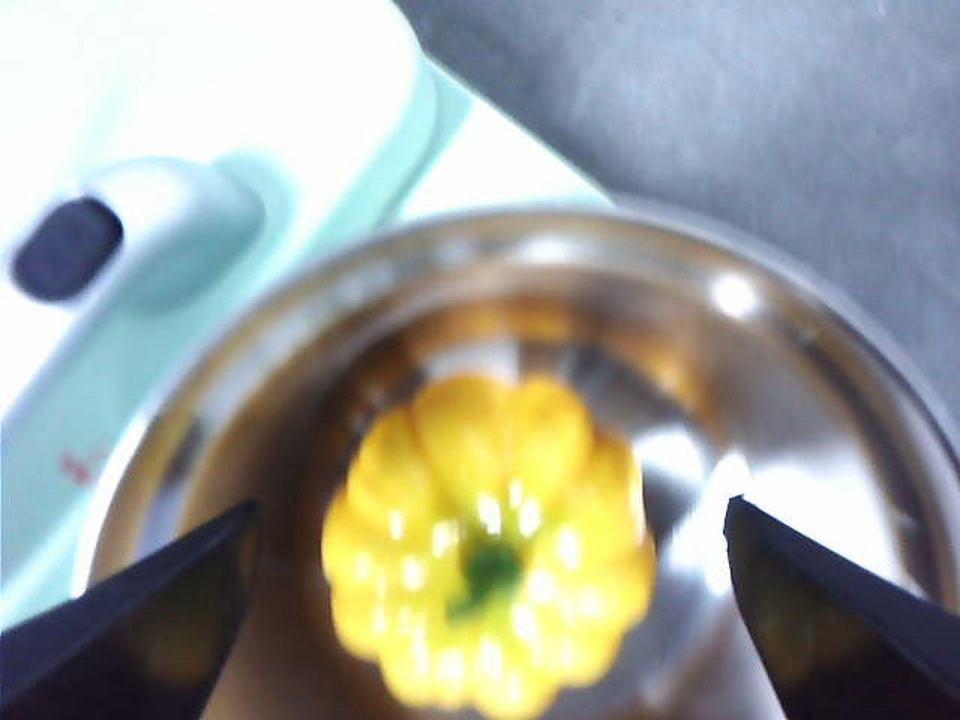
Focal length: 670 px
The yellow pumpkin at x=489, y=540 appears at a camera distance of fourteen centimetres.
